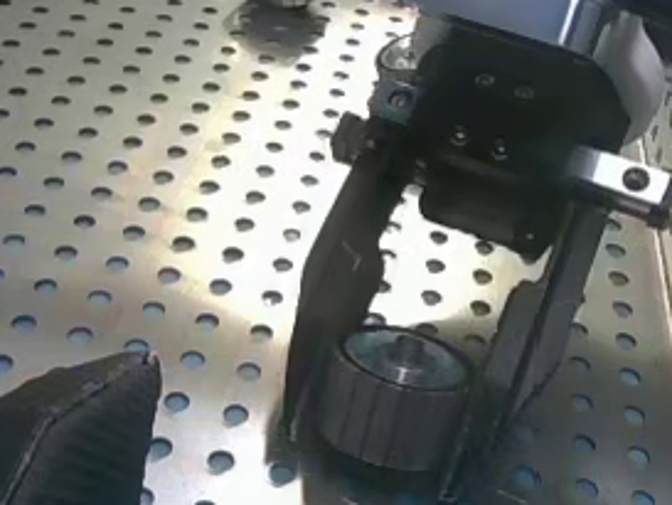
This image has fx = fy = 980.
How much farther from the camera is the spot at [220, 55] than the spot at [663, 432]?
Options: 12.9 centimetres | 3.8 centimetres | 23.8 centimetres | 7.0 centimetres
12.9 centimetres
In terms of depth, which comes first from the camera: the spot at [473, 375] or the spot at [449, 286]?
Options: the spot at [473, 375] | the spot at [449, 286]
the spot at [473, 375]
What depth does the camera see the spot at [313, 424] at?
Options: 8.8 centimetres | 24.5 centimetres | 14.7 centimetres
24.5 centimetres
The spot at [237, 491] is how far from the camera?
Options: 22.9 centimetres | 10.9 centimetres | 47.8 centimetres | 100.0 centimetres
22.9 centimetres
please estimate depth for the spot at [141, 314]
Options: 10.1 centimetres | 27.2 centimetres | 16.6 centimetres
27.2 centimetres
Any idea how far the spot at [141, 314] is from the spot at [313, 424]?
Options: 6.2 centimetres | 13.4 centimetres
6.2 centimetres
